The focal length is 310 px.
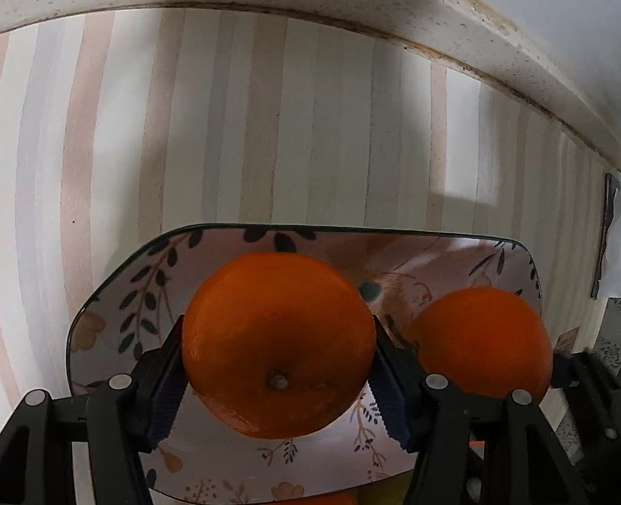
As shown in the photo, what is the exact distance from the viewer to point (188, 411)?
129 millimetres

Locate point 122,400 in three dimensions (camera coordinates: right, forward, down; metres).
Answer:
(-0.044, 0.059, 0.037)

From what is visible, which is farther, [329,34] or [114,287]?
[329,34]

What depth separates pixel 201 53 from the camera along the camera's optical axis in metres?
0.105

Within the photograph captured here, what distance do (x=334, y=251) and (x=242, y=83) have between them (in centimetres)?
7.9

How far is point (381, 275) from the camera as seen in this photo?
0.138 metres

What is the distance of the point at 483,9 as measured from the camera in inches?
3.80

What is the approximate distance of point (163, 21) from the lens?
95mm

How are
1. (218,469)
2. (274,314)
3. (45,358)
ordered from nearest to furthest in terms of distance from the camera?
(274,314), (45,358), (218,469)

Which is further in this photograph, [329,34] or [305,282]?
[329,34]

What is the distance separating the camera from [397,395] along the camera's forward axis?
0.075 m

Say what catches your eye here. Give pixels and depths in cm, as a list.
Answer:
- floral plate [112,335]: 10.1 cm
- striped desk [21,178]: 9.0 cm

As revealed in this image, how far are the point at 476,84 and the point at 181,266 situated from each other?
189 mm

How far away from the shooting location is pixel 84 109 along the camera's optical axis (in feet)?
0.310

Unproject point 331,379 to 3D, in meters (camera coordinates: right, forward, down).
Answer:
(0.007, 0.086, 0.037)

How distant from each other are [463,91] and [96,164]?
0.194 m

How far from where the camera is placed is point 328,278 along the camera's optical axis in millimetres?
93

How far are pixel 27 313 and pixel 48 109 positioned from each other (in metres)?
0.097
